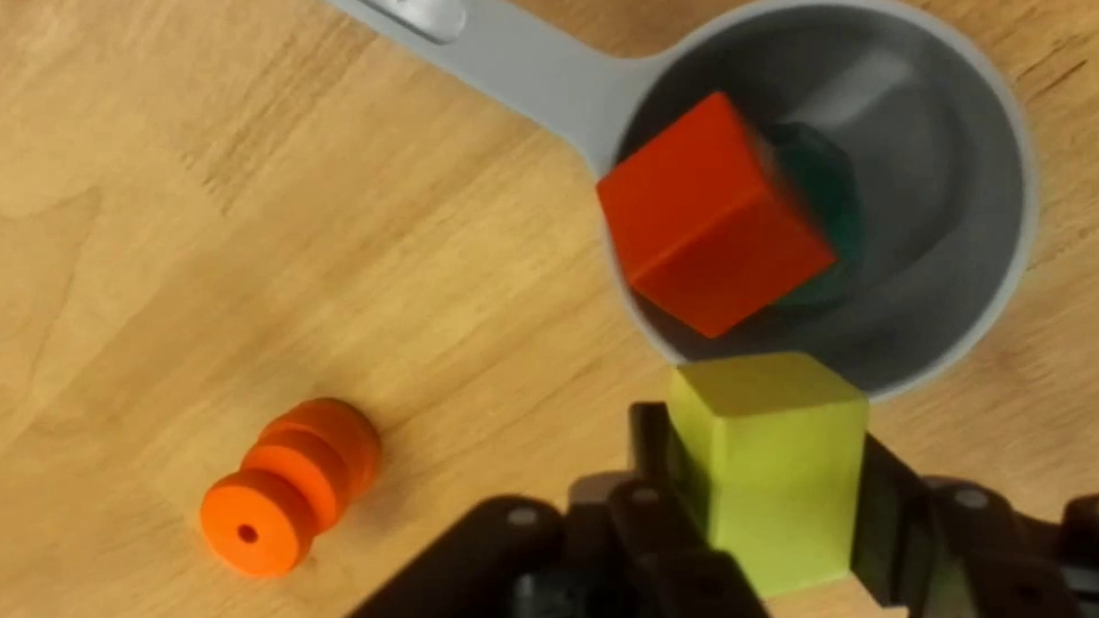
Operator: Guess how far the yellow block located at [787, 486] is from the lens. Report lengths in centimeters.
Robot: 14.2 cm
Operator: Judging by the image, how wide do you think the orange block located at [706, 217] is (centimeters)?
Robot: 3.3 cm
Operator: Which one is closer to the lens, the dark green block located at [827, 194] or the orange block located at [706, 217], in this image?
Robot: the orange block
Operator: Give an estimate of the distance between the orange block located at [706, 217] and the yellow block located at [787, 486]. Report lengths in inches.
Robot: 2.0 in
